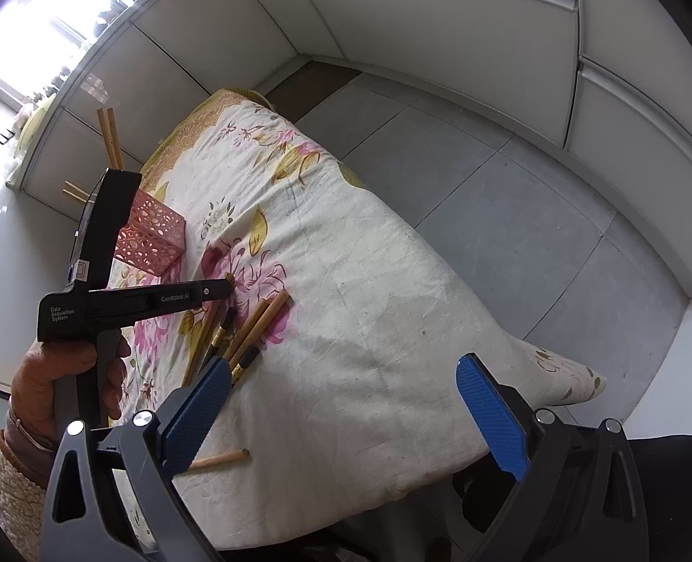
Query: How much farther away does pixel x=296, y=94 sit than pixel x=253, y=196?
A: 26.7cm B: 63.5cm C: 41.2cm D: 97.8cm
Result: B
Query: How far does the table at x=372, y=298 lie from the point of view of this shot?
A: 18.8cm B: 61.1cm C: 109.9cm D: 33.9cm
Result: A
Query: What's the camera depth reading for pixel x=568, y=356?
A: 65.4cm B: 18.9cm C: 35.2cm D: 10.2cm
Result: C
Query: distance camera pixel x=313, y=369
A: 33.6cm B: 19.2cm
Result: B
